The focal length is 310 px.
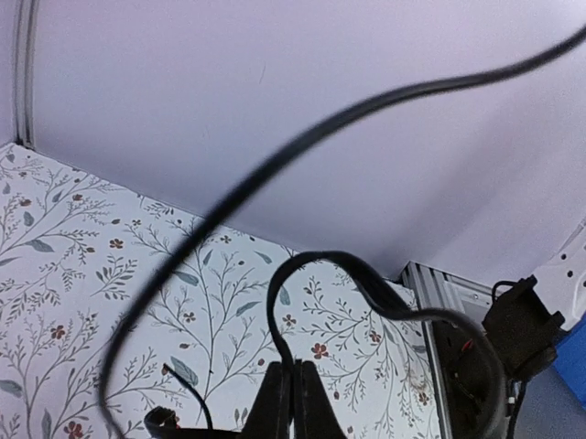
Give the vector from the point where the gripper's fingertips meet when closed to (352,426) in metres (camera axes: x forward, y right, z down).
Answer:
(0.139, 0.055, 0.138)

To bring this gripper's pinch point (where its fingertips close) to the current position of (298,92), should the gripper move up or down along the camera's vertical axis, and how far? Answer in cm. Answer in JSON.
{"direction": "up", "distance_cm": 20.4}

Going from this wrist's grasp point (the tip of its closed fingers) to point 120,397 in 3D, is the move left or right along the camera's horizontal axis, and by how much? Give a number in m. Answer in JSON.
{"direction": "left", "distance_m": 0.132}

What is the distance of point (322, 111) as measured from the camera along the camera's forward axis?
377mm

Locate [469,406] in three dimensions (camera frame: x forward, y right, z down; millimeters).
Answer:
(271, 206, 220)

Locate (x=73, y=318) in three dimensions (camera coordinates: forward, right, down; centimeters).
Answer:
(22.4, -19.5, 9.3)

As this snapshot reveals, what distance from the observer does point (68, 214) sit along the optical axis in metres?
0.317

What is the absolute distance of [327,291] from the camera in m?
0.370

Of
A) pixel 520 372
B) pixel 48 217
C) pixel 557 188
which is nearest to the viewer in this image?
pixel 520 372

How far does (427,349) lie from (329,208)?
0.781 ft

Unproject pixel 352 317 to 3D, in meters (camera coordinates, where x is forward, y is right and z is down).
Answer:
(0.346, 0.072, 0.119)

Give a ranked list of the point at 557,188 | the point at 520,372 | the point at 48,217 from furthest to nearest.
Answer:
the point at 557,188, the point at 48,217, the point at 520,372

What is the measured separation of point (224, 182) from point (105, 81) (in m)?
0.242

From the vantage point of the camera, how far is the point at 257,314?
30.9 centimetres

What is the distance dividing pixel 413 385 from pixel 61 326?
0.354 metres

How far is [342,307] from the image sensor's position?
355mm

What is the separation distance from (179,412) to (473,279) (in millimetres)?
518

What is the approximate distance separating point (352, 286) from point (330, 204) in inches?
4.86

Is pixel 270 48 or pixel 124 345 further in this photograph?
pixel 270 48

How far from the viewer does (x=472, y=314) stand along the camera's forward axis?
418 millimetres

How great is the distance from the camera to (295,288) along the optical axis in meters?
0.356

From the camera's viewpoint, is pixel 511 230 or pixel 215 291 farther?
pixel 511 230

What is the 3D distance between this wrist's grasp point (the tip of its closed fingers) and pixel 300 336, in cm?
22.2

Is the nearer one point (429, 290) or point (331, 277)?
point (331, 277)

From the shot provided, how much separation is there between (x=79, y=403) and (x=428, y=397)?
1.093 feet

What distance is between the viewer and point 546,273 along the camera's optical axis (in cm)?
22.2

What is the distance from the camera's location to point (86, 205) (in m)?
0.341
